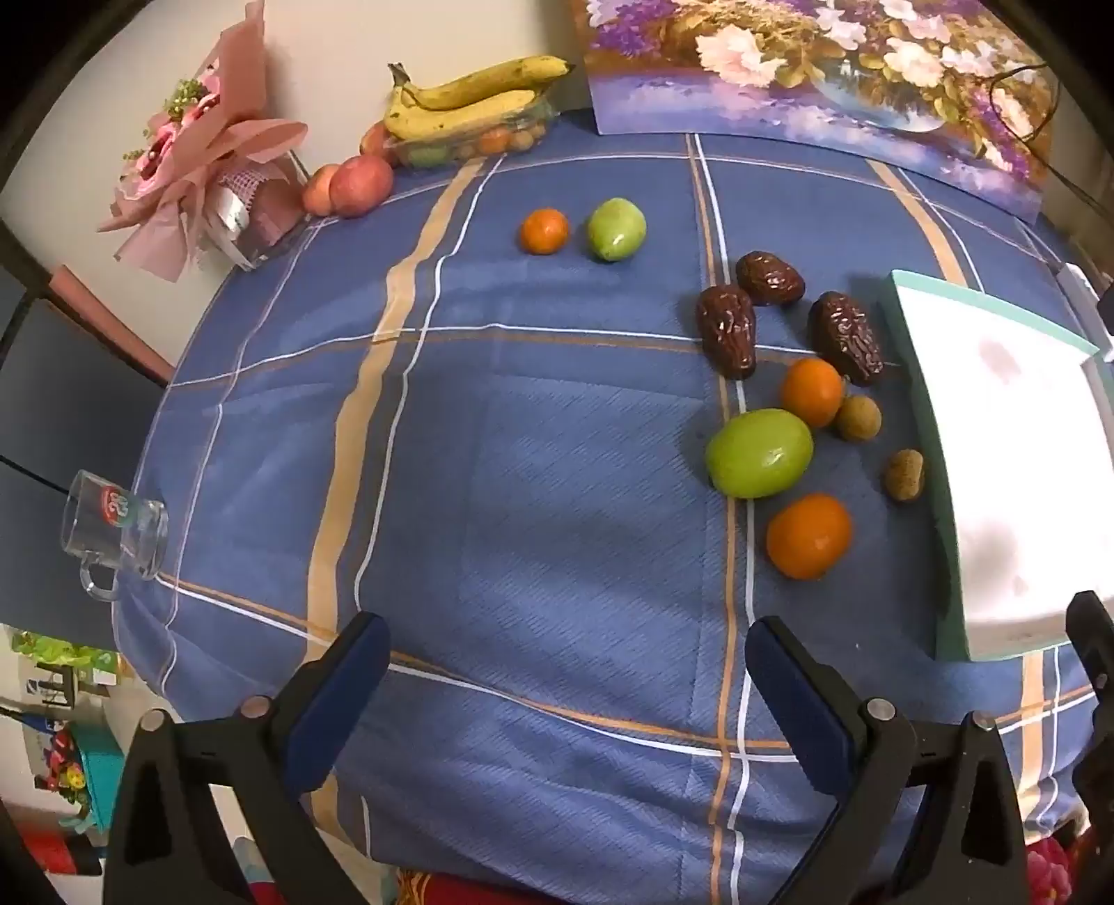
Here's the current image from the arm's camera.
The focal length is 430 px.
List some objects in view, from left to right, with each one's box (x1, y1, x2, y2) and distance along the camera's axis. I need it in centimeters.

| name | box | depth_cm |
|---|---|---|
| red apple | [302, 164, 340, 217] | 34.9 |
| red apple | [329, 155, 393, 217] | 32.5 |
| clear fruit bowl | [385, 95, 556, 169] | 31.9 |
| green jujube fruit | [407, 145, 451, 168] | 34.4 |
| orange tangerine | [519, 208, 570, 255] | 25.0 |
| green jujube fruit | [587, 198, 647, 262] | 23.1 |
| dried red date | [696, 285, 757, 379] | 19.7 |
| green jujube fruit | [705, 409, 814, 499] | 16.4 |
| dried red date | [736, 251, 806, 305] | 20.1 |
| orange tangerine | [766, 493, 853, 580] | 14.8 |
| orange tangerine | [780, 358, 844, 430] | 17.1 |
| dried red date | [808, 291, 884, 386] | 18.1 |

